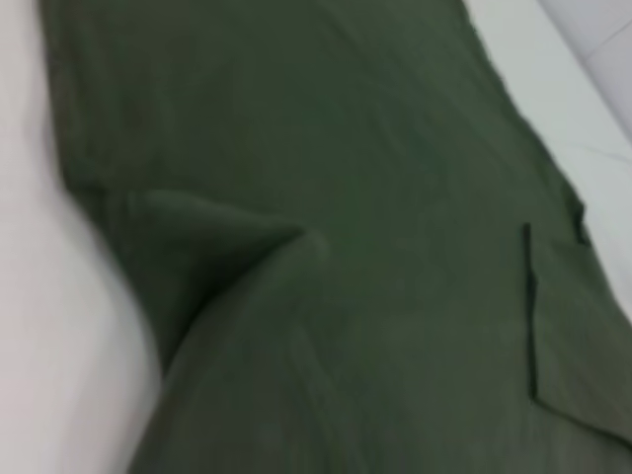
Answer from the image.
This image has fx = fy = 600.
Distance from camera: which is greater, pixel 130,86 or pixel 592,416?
Pixel 592,416
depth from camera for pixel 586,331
47.9 centimetres
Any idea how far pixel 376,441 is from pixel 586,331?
25.8 centimetres
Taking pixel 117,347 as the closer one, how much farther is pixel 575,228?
32.0 centimetres
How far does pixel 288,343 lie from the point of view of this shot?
29.9 centimetres
